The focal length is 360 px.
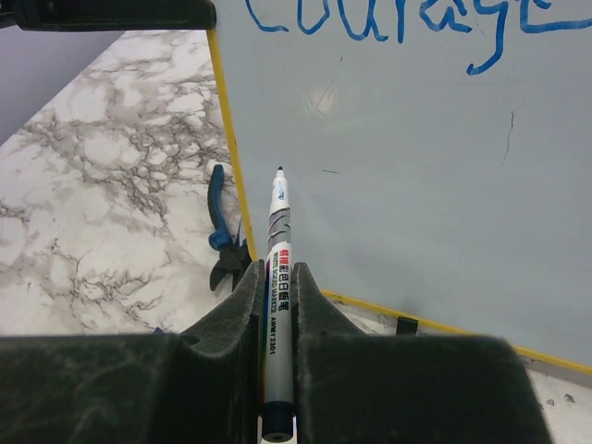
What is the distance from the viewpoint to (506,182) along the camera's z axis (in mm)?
171

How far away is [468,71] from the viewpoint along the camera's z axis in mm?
153

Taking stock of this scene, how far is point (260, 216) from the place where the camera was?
25.7cm

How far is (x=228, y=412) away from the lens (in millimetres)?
62

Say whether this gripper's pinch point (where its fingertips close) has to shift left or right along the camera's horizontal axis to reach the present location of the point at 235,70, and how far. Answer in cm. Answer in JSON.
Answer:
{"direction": "left", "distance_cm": 3.0}

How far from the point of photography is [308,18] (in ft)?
0.557

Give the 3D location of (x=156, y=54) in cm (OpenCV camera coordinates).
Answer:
(-23.0, -27.6, 58.1)

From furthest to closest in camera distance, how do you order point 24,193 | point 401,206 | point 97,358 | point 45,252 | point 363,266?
point 24,193 → point 45,252 → point 363,266 → point 401,206 → point 97,358

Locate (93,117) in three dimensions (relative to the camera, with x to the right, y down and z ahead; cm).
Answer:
(-29.8, -15.6, 52.1)

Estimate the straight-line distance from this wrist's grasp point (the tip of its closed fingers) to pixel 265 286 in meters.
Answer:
0.025

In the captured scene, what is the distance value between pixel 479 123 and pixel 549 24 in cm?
4.3

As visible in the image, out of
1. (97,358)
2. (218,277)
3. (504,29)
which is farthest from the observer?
(218,277)

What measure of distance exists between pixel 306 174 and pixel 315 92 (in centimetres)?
5.0

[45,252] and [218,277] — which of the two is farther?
[45,252]

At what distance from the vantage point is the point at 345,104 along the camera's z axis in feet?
0.608

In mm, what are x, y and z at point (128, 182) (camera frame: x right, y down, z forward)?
(-202, -50, 426)

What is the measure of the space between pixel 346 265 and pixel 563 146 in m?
0.140

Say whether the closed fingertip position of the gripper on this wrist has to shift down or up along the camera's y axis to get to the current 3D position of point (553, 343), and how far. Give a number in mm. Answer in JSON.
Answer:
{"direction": "down", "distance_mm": 51}

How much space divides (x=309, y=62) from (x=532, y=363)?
0.772ft

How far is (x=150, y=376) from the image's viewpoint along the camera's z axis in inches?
1.48

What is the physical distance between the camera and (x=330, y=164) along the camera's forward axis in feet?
0.687

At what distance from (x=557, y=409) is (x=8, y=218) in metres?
0.574

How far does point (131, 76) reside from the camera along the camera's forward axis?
560 millimetres

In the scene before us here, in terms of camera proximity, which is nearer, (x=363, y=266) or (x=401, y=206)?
(x=401, y=206)

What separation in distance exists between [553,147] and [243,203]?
0.181m

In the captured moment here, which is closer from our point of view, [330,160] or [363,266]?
[330,160]

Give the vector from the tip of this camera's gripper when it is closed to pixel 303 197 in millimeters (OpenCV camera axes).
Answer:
(9, -37, 82)
